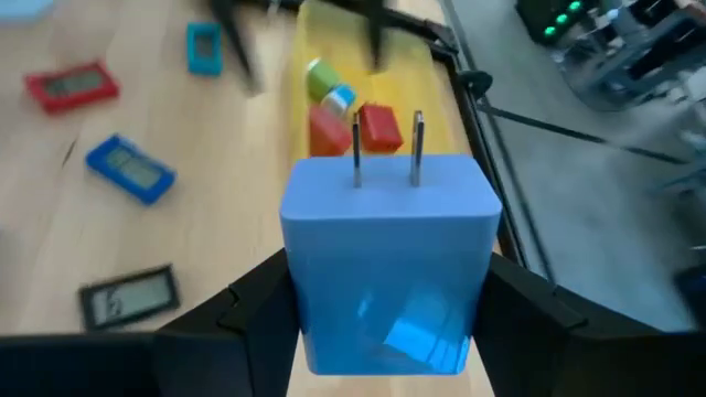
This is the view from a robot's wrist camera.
* **estimated width of the light-blue plug block seen at (388, 240):** 4 cm
* **the light-blue plug block seen at (388, 240) vs the yellow tray seen at (329, 39) farther:** the yellow tray
* **dist the yellow tray seen at (329, 39) to the light-blue plug block seen at (388, 240):** 48 cm
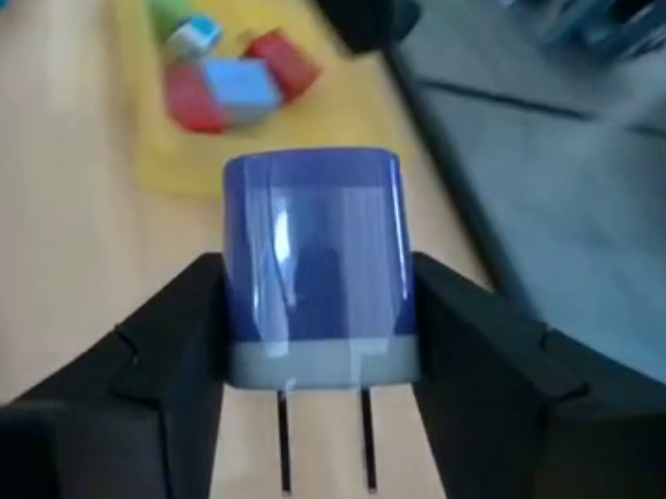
* **estimated width of the lilac plug-shaped charger block seen at (317, 244):** 3 cm
* **the lilac plug-shaped charger block seen at (317, 244) vs the bright blue block seen at (239, 79) farther:** the bright blue block
* **dist the bright blue block seen at (239, 79) to the lilac plug-shaped charger block seen at (317, 244):** 38 cm
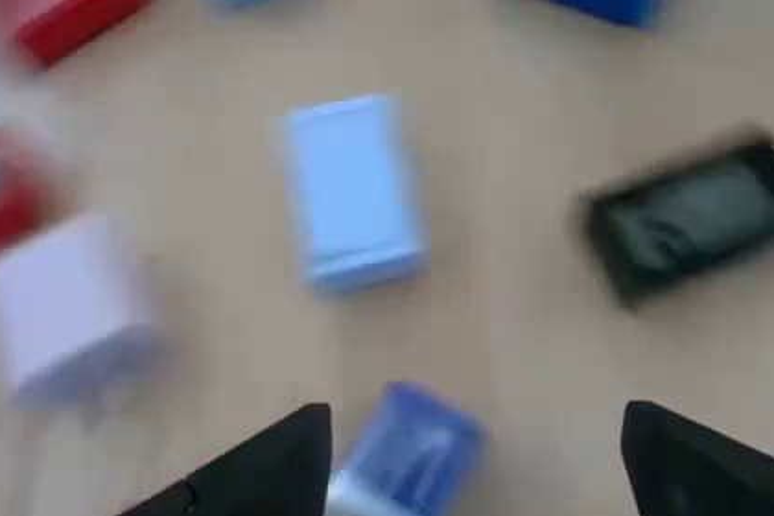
* **estimated width of the bright blue block seen at (360, 234):** 4 cm
